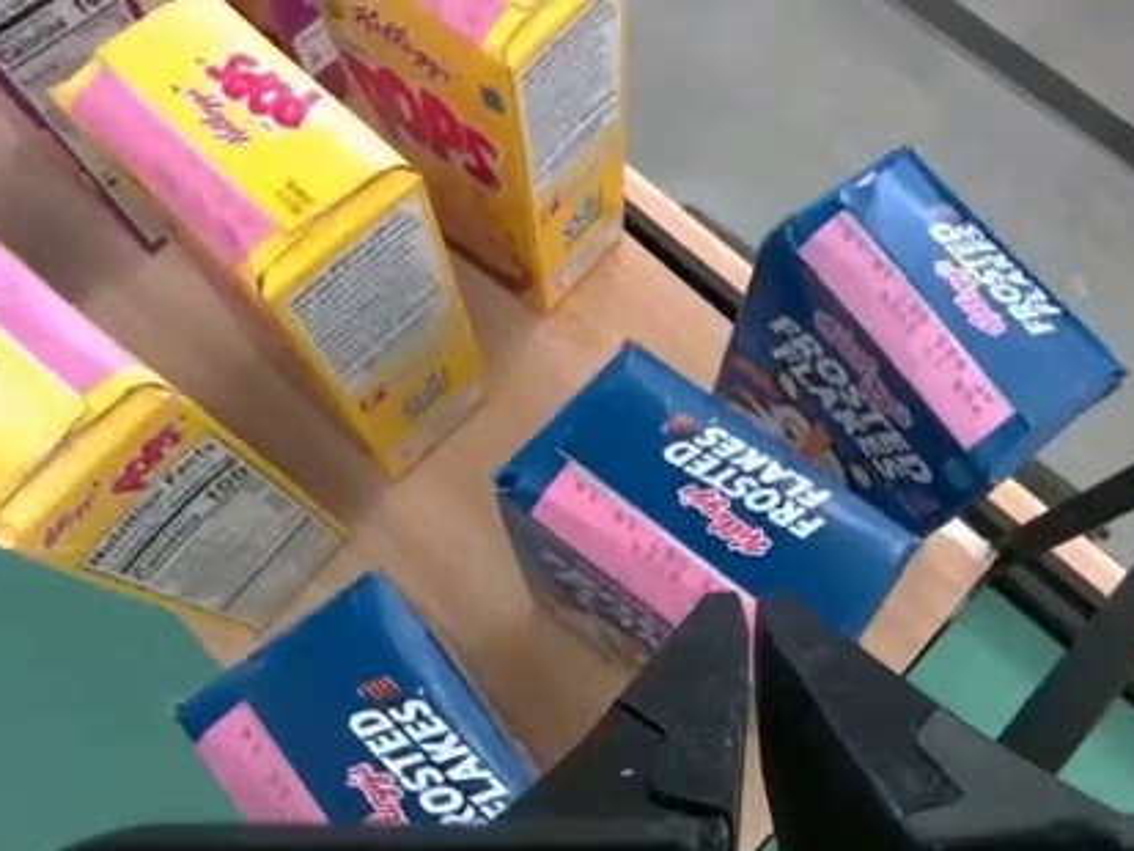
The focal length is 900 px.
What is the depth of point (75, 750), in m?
0.30
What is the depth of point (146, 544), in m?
0.19
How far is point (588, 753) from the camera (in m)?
0.07
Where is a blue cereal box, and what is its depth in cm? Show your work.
Pixel: (915, 360)
Endpoints: (776, 232), (1010, 471)
Size in the image = sqrt((1010 - 776)^2 + (471 - 232)^2) = 334 px
True size ≈ 6.8 cm
Distance from the camera = focal length * true size / size in the image = 900 * 6.8 / 334 = 18.3 cm
